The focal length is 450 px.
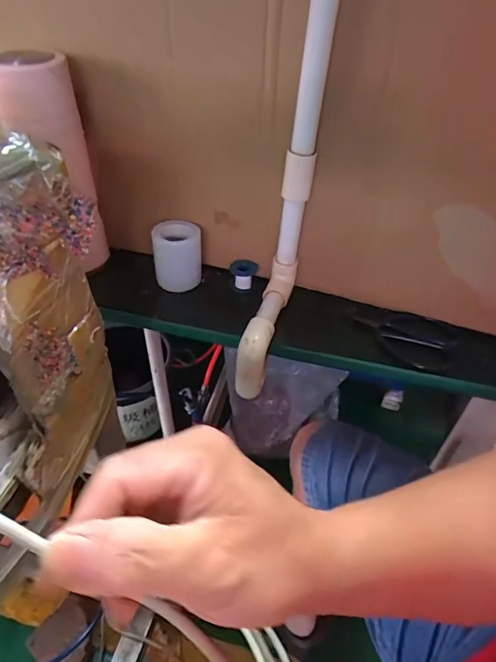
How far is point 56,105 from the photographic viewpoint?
1.246ft

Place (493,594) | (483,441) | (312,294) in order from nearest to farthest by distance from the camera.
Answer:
(493,594) → (312,294) → (483,441)

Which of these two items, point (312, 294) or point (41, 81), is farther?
point (312, 294)

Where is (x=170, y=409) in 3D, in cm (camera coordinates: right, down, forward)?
(-12.3, 12.4, 71.2)

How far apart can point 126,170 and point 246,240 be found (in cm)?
14.5

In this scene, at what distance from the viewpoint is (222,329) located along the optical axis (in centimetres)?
45.4

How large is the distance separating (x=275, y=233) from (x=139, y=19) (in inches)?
8.62

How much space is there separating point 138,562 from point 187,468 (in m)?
0.041

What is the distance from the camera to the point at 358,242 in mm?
439

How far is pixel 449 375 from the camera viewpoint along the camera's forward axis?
41.8 cm

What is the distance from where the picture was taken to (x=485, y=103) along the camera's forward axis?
25.1 cm

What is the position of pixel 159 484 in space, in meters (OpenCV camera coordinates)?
(-0.036, 0.062, 0.183)

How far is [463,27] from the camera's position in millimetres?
178

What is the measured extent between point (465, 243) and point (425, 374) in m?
0.123

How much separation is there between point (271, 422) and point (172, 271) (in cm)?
61.1

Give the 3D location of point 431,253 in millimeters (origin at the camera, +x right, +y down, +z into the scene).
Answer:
(172, -73, 420)

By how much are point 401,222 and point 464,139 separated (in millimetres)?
116

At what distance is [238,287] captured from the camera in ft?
1.623

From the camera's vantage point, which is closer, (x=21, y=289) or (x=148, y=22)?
(x=21, y=289)

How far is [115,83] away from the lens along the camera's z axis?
15.97 inches

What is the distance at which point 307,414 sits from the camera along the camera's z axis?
3.361 feet

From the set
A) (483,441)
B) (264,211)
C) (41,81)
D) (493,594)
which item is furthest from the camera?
(483,441)

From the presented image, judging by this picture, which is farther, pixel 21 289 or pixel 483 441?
pixel 483 441
